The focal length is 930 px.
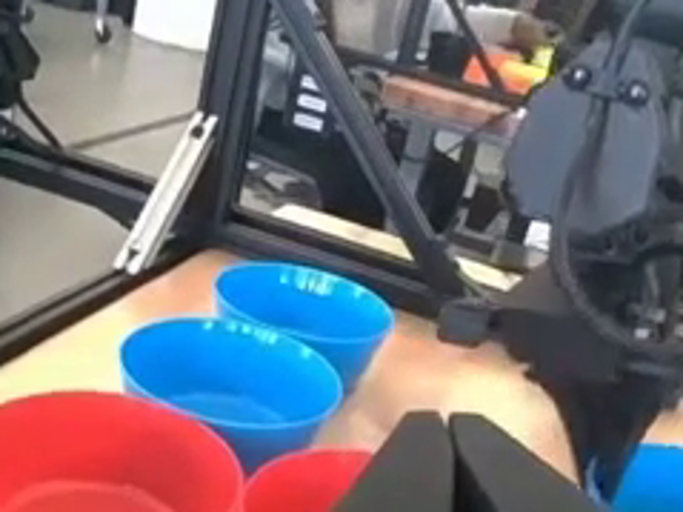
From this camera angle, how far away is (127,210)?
0.76m

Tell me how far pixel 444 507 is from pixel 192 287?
1.960 feet

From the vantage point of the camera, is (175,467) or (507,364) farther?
(507,364)

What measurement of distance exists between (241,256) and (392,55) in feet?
3.85

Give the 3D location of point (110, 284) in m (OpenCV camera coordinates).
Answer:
(-0.158, 0.020, 0.634)

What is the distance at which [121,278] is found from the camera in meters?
0.65

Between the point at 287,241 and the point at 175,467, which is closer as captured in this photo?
the point at 175,467

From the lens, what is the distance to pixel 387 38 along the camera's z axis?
1853 mm

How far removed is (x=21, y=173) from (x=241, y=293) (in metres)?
0.29

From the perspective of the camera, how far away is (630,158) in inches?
14.87

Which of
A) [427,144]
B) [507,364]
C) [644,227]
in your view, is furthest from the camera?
[427,144]

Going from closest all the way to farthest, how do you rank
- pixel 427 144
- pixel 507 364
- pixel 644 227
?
pixel 644 227 → pixel 507 364 → pixel 427 144

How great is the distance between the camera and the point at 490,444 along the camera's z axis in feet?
0.31

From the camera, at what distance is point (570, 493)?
8.1 centimetres

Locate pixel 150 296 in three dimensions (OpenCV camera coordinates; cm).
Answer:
(-13.2, 2.8, 64.1)

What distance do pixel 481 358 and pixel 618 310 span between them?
263 millimetres

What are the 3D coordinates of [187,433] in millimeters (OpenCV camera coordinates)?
(-69, 80, 412)

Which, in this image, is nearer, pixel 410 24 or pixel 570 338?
pixel 570 338

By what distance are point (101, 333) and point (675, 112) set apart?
0.36 meters

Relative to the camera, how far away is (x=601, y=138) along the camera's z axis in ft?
1.25

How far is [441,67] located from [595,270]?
1457mm

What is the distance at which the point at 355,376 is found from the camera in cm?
56.3

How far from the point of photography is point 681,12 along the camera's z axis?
0.40 metres
